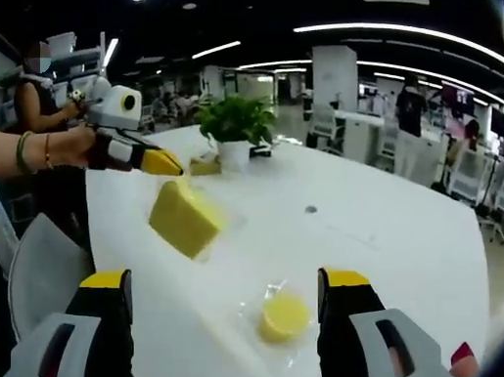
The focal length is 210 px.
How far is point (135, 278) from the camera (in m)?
0.384
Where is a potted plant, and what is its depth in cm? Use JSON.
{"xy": [238, 121], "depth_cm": 80.7}
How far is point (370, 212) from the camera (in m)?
0.535
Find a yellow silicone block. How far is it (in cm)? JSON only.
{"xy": [188, 221], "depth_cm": 24.1}
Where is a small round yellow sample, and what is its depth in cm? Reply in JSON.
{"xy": [284, 321], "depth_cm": 25.2}
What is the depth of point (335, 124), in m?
2.869
